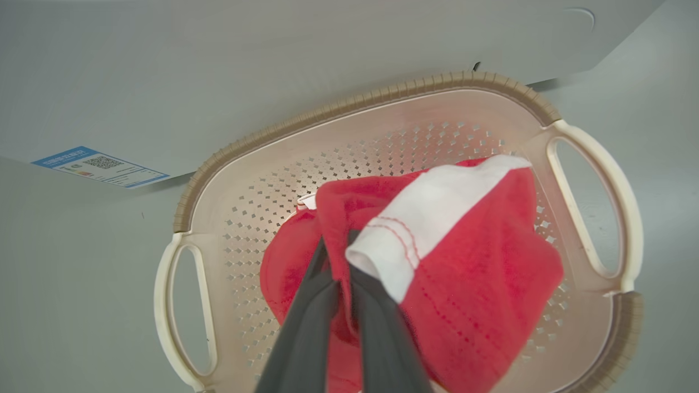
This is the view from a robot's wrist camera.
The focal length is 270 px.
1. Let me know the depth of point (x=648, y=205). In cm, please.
31.4 cm.
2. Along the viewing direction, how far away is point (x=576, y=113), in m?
0.343 m.
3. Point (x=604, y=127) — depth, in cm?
33.5 cm.
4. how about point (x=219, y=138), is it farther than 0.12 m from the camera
Yes.
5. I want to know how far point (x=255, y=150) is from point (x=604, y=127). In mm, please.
415 mm.
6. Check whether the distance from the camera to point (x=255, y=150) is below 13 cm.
No.
